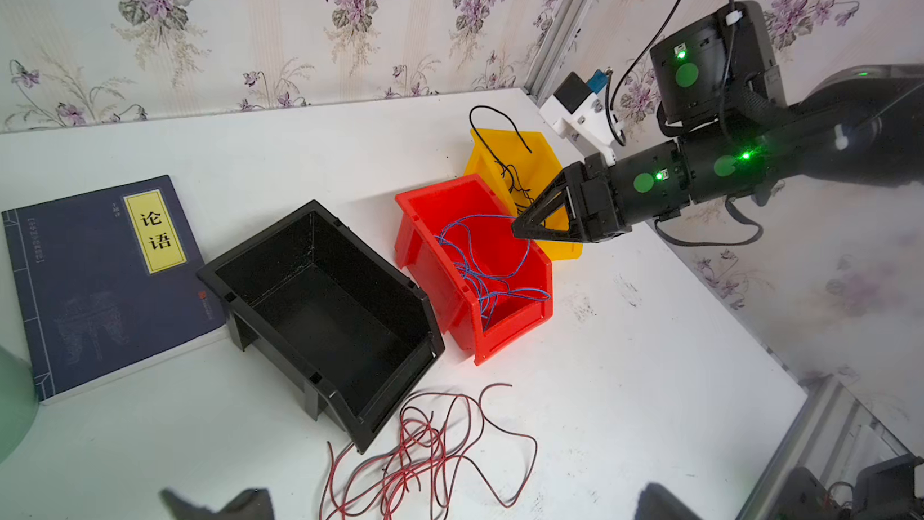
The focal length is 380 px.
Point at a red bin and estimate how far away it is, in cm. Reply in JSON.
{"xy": [459, 198], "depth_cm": 45.8}
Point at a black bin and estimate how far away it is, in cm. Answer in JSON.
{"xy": [324, 306], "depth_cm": 38.9}
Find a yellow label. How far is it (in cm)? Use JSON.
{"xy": [163, 252], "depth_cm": 35.8}
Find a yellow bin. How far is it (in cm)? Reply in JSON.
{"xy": [538, 165], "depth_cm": 55.4}
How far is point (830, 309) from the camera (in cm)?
58.8
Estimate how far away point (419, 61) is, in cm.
64.9
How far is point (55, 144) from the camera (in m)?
0.394
